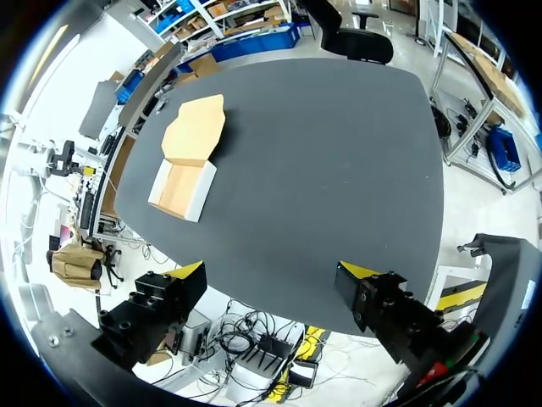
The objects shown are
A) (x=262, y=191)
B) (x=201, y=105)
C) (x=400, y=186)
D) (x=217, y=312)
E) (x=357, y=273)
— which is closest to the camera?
(x=357, y=273)

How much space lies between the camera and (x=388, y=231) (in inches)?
10.17

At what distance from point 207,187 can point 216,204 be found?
0.050 metres

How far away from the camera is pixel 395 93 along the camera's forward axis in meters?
0.305

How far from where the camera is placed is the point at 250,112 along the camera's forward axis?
1.411 ft

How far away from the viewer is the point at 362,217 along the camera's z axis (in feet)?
0.921

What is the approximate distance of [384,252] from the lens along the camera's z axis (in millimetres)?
253

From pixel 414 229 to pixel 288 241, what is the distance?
0.775 ft

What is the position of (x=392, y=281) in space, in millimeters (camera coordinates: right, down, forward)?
(60, 39, 68)

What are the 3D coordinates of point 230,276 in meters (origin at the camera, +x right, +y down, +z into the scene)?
(-0.085, 0.148, 0.333)

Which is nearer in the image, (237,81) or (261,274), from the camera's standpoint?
(261,274)

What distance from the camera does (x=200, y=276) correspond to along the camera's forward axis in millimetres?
102

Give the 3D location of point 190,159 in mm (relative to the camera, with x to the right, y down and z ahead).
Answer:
(-209, -111, 407)

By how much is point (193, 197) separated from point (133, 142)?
5.007 ft

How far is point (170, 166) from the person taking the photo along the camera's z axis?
48.0 centimetres

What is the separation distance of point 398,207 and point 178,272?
0.329 meters

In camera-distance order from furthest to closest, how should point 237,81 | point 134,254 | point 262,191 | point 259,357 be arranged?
point 134,254
point 259,357
point 237,81
point 262,191

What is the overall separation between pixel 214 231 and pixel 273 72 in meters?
0.499

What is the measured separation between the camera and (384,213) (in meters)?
0.268

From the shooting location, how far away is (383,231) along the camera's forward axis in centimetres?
26.1

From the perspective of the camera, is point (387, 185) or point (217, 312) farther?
point (217, 312)

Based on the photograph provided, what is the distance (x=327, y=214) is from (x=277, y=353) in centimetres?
101.5

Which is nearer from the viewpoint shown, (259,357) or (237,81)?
(237,81)
